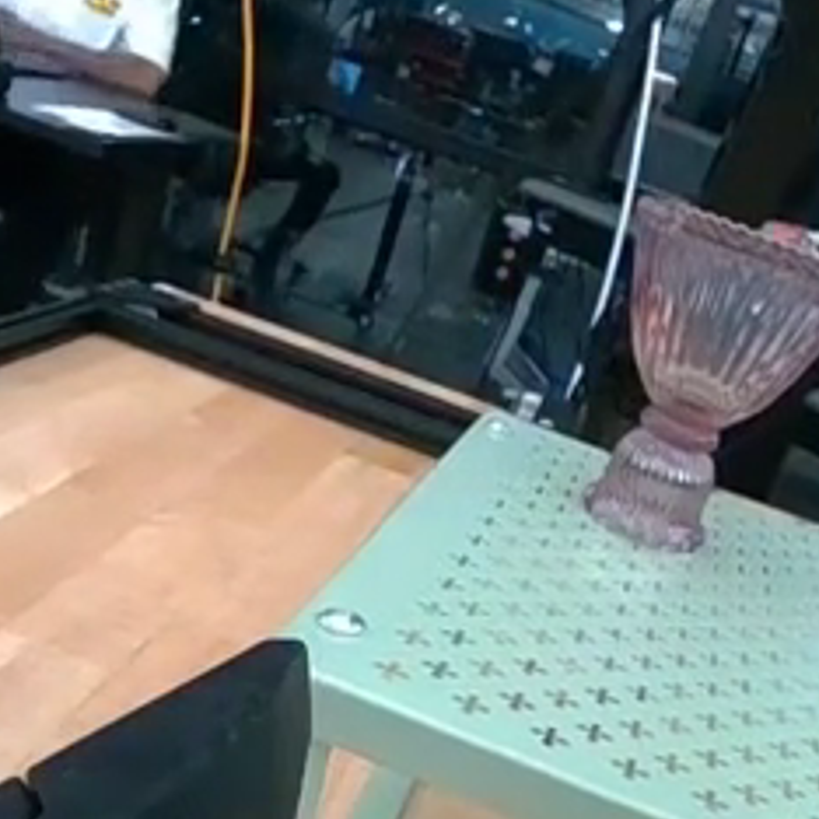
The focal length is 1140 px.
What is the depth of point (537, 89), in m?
2.91
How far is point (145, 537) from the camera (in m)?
0.52
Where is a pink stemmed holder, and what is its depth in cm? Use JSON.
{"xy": [747, 302], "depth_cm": 29.2}
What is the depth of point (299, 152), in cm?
300.3
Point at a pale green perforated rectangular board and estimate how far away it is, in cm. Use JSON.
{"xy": [652, 694], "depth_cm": 24.0}
